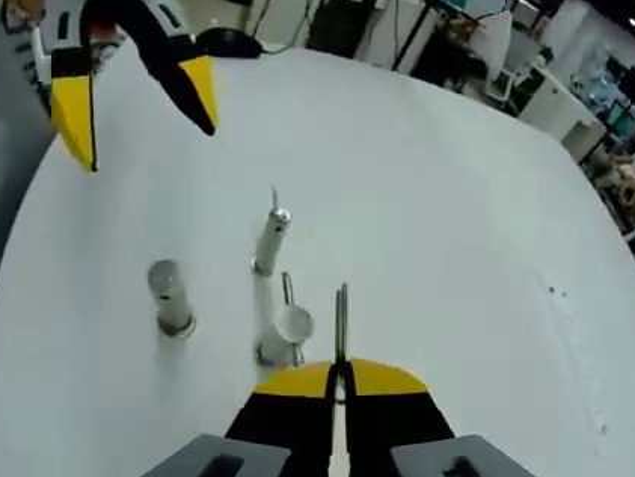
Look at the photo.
Quick one: depth of the point at <183, 207>?
[A] 6.5 inches [B] 9.8 inches
Answer: [B]
Looking at this photo, what's the depth of the point at <134, 376>?
[A] 2.4 inches [B] 6.5 inches [C] 4.0 inches [D] 10.7 inches
Answer: [B]
Estimate depth: the point at <536, 62>.
[A] 102.2 inches [B] 218.8 inches
Answer: [A]
Does the camera see the point at <202, 403> at a greater distance than the point at <373, 375>?
[A] Yes [B] No
Answer: [A]
